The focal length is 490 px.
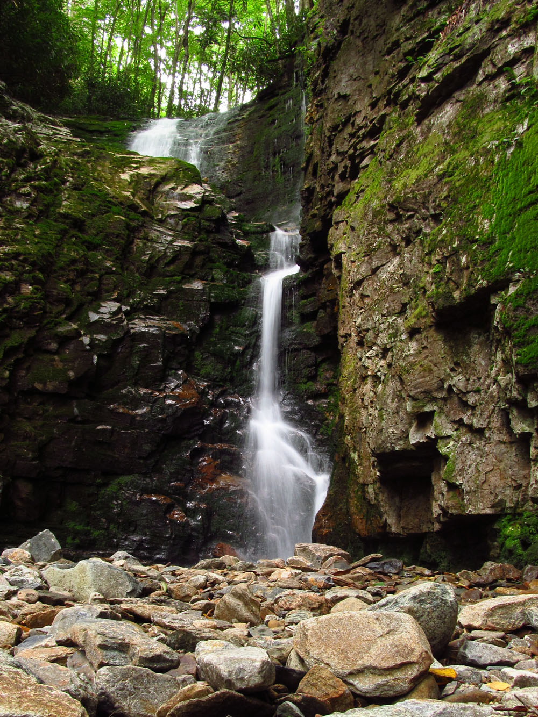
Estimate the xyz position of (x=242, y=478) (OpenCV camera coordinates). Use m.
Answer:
(-0.58, 2.65, 10.91)

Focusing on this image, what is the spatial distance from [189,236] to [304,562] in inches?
392

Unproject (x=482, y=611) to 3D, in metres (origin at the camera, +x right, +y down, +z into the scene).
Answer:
(1.52, 1.81, 3.51)

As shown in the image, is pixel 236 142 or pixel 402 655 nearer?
pixel 402 655

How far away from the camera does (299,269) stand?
574 inches

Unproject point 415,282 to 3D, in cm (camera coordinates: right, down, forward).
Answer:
(220, -114, 741)

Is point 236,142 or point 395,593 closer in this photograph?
point 395,593

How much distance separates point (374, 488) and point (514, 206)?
458cm

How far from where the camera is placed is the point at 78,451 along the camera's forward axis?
1000 centimetres

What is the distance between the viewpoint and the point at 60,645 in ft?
9.75

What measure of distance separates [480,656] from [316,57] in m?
14.1

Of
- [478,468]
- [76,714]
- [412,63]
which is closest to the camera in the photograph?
[76,714]

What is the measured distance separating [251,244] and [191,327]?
5.00 meters

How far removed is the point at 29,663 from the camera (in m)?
2.50

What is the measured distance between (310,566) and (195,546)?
151 inches

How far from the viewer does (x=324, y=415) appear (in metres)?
11.9

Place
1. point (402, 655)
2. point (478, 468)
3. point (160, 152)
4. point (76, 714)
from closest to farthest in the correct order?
point (76, 714) → point (402, 655) → point (478, 468) → point (160, 152)

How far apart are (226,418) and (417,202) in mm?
6582

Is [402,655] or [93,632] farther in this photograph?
[93,632]

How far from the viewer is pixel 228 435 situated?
11.6 m

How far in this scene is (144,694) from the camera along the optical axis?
2.35 m

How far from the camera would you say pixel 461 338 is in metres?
6.54

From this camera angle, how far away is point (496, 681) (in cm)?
254
